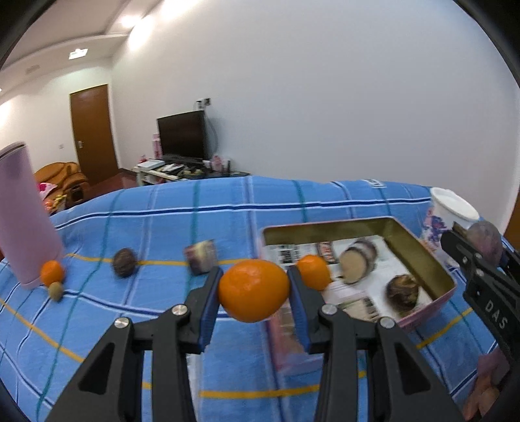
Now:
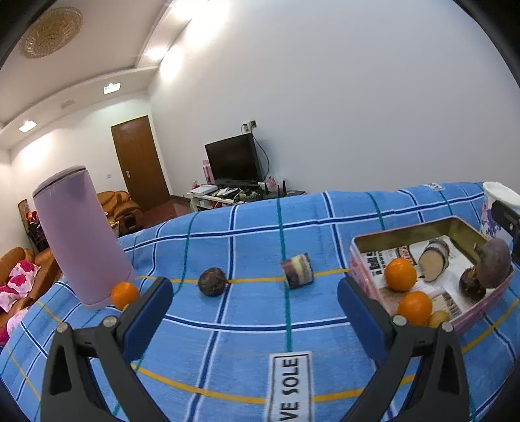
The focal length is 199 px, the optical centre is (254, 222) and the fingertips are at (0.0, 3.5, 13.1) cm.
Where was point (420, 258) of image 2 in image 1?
[340, 257]
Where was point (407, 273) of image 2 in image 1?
[318, 272]
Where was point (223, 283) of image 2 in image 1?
[133, 265]
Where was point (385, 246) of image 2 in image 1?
[305, 240]
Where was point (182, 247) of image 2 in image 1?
[104, 225]
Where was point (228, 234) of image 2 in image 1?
[146, 214]
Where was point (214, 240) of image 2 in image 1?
[133, 219]
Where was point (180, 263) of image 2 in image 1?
[101, 242]
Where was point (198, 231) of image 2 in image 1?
[120, 210]
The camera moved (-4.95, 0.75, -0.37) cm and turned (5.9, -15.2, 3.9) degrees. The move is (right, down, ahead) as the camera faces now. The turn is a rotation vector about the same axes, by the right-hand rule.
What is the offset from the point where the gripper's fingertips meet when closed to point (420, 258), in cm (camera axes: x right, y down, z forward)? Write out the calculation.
Same point in image 1: (340, 257)
Lens distortion: too large to triangulate
Depth ~ 17.7 cm
Right of the camera ~ 20.2 cm
Down from the camera ~ 4.4 cm
Offset = (right, down, depth) - fingertips = (20.2, 4.4, 17.7) - (0.0, 3.5, 13.1) = (20.2, 0.9, 4.6) cm
Would closing now pinch that exact spot? no
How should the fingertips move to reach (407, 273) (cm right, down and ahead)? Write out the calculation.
Same point in image 1: (318, 272)
Lens distortion: too large to triangulate
Depth ~ 16.2 cm
Right of the camera ~ 16.5 cm
Down from the camera ~ 5.6 cm
Offset = (right, down, depth) - fingertips = (16.5, 5.6, 16.2) - (0.0, 3.5, 13.1) = (16.5, 2.1, 3.1) cm
Would closing now pinch that exact spot? no
